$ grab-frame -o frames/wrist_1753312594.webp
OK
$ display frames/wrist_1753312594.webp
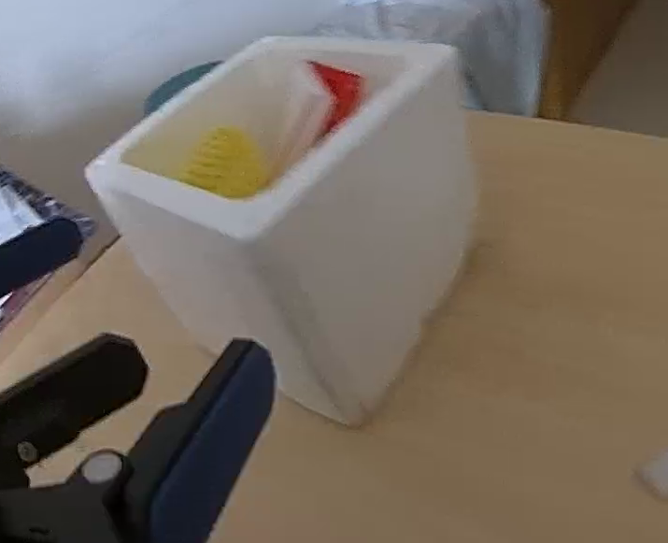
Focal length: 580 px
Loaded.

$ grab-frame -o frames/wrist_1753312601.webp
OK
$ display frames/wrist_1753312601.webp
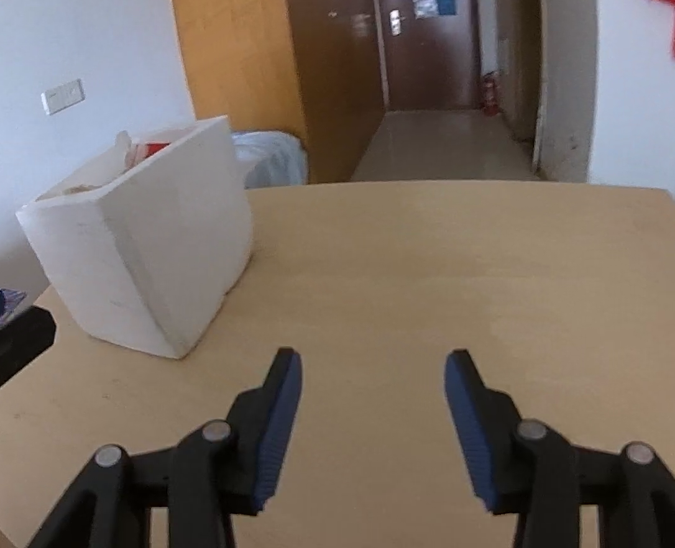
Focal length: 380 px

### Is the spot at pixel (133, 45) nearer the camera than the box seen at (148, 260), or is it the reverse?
box seen at (148, 260)

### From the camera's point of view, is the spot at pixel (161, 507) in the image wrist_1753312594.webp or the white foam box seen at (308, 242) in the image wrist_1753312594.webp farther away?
white foam box seen at (308, 242) in the image wrist_1753312594.webp

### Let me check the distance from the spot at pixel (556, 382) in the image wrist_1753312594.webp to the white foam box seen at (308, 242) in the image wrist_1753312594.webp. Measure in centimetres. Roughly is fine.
17

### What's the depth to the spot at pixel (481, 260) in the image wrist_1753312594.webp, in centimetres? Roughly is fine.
41

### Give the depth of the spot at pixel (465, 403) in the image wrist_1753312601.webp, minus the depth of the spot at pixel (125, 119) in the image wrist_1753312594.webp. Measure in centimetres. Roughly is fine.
-113

